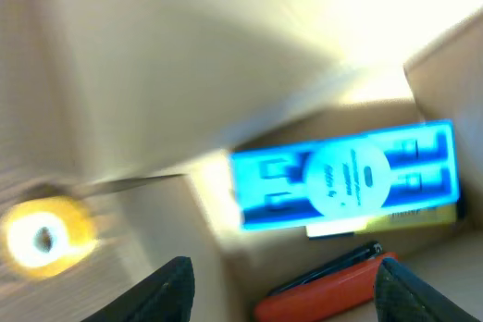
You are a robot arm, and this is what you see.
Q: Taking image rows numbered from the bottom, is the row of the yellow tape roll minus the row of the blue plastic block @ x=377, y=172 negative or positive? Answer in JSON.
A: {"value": "negative"}
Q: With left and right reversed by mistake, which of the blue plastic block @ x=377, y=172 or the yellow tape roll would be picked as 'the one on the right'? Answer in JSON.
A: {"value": "the yellow tape roll"}
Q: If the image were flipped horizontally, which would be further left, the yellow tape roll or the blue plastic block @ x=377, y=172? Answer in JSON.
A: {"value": "the blue plastic block"}
